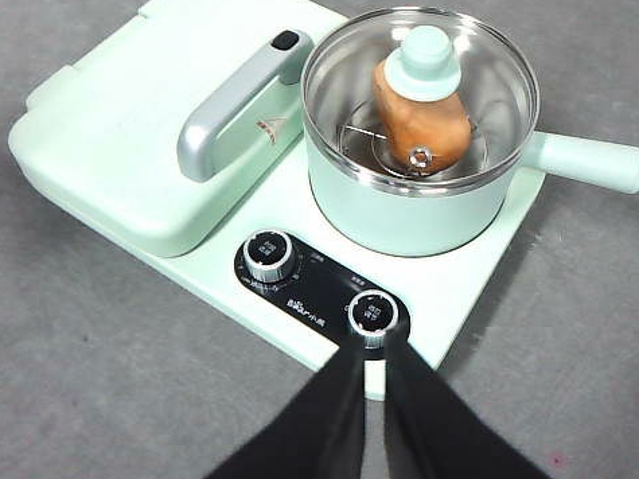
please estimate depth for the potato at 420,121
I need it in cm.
I'd estimate 38.8 cm.
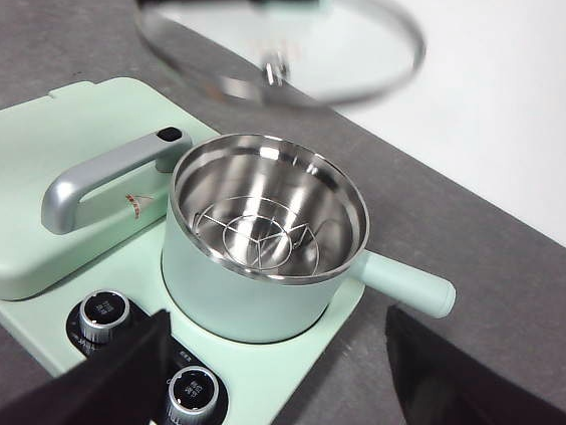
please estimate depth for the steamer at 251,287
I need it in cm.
I'd estimate 30.0 cm.
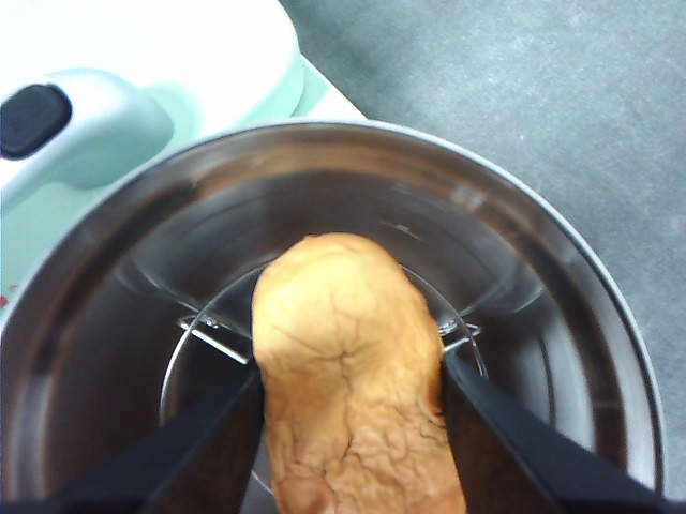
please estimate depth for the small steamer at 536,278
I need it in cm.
I'd estimate 11.8 cm.
